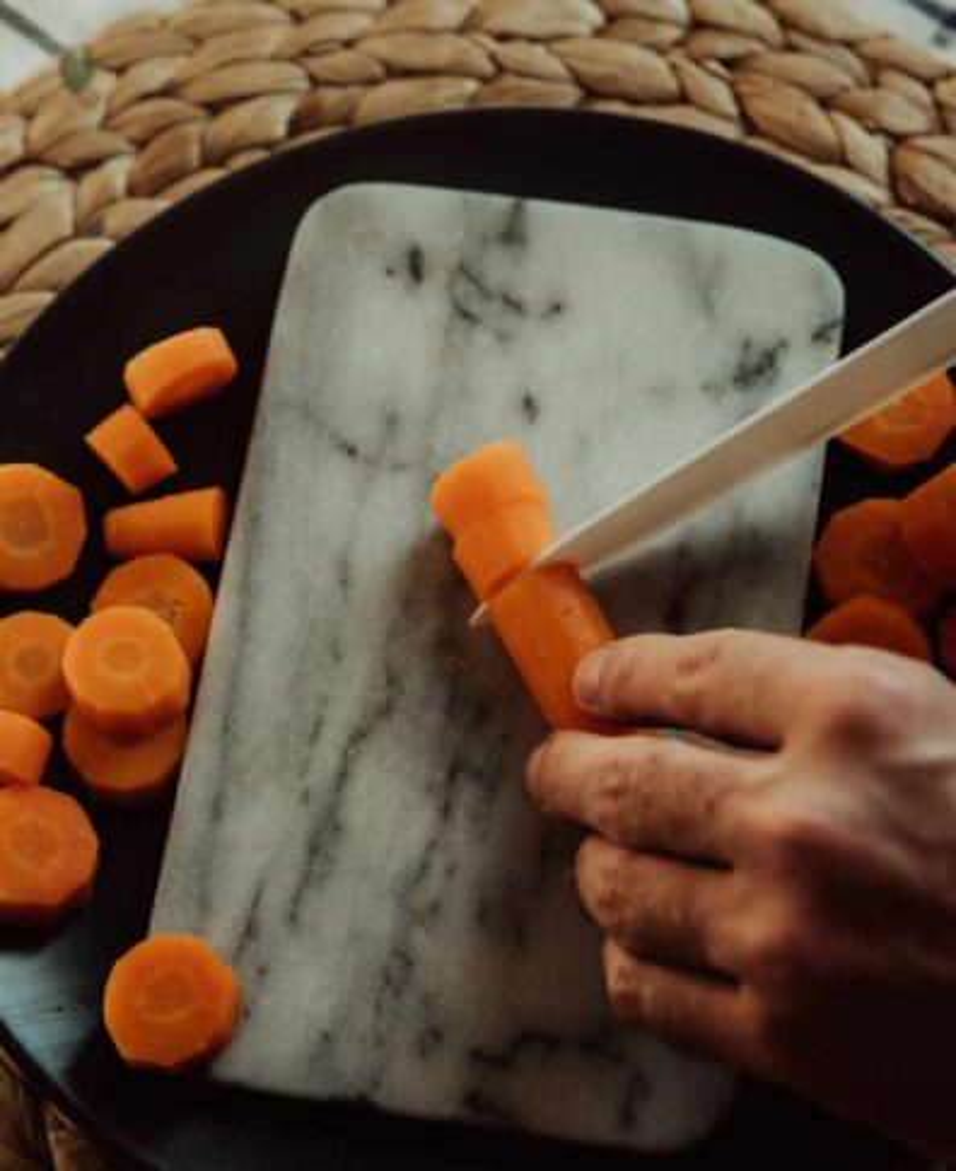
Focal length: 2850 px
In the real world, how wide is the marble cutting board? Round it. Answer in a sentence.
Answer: It measures about 12 cm.
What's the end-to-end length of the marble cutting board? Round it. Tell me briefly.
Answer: Approximately 20 cm.
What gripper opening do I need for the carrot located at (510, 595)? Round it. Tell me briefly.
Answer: About 2 cm, judging by the image.
